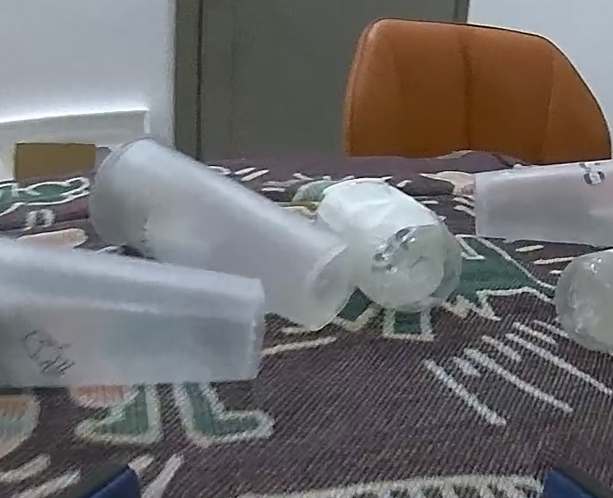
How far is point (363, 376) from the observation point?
346 millimetres

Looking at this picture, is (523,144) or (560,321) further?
(523,144)

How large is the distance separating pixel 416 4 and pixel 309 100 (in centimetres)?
43.5

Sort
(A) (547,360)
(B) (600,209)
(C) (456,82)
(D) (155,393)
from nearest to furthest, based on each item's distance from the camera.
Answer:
1. (D) (155,393)
2. (A) (547,360)
3. (B) (600,209)
4. (C) (456,82)

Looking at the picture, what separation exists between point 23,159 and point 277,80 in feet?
2.479

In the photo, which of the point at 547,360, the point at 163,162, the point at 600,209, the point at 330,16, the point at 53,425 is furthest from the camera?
the point at 330,16

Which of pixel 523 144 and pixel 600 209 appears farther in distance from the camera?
pixel 523 144

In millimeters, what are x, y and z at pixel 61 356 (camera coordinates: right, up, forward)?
(-118, -49, 291)

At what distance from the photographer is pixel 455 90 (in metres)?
0.978

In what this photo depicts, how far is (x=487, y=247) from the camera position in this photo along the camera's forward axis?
510mm

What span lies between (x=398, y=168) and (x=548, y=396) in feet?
1.259

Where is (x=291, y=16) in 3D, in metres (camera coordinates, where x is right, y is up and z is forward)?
(-0.047, 0.661, 1.761)

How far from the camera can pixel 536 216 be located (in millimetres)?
512

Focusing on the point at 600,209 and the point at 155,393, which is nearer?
the point at 155,393

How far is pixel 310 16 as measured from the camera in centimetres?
177.3

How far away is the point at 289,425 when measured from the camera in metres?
0.306

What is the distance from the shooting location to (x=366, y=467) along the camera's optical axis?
28.0 centimetres

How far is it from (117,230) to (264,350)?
14.8 centimetres

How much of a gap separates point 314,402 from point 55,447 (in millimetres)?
131

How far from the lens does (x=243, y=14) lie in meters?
1.728

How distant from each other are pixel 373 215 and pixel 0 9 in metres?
1.586

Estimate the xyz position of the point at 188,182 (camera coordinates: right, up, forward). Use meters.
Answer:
(-0.076, 0.044, 0.414)

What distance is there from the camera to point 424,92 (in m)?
0.945
